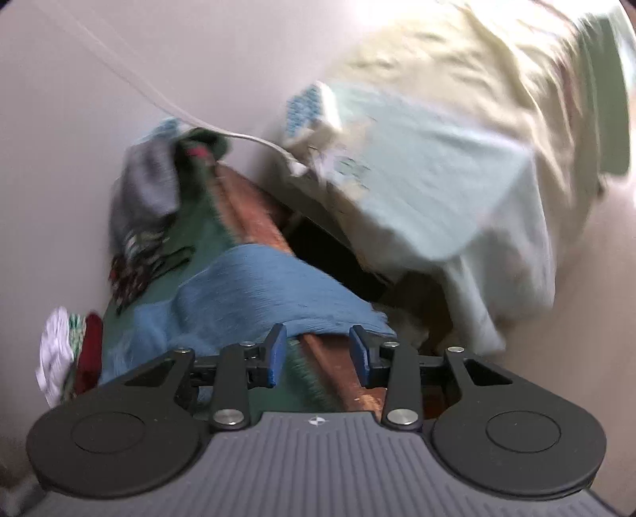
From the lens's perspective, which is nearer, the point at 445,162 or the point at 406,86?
the point at 445,162

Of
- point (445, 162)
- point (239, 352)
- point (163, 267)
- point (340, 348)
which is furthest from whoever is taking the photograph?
point (163, 267)

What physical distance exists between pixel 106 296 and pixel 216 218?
0.514 m

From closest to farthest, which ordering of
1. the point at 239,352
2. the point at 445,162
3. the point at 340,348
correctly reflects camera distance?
the point at 239,352
the point at 340,348
the point at 445,162

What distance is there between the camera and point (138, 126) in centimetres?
42.8

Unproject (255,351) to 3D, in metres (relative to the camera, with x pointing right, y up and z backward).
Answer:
(-0.022, -0.031, -0.096)

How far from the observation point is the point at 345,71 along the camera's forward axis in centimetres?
49.8

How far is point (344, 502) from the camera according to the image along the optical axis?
34 millimetres

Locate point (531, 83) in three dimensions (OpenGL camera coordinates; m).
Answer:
(0.270, 0.226, -0.246)

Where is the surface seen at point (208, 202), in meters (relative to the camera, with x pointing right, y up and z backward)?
(-0.131, 0.070, -0.325)

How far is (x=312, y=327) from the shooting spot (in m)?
0.166

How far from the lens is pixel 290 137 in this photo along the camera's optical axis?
45.1cm

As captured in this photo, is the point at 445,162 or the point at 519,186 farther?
the point at 445,162

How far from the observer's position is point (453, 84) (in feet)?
1.088

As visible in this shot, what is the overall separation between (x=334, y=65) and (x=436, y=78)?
25.1 centimetres

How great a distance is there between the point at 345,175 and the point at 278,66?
300mm

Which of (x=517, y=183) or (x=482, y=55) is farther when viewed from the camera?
(x=482, y=55)

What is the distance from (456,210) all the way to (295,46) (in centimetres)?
44.9

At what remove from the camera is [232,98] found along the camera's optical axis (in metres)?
0.476

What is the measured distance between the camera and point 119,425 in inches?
1.76

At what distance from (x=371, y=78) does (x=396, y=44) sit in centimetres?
11.0

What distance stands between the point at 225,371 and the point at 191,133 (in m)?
0.358

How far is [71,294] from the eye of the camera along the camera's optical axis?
530mm
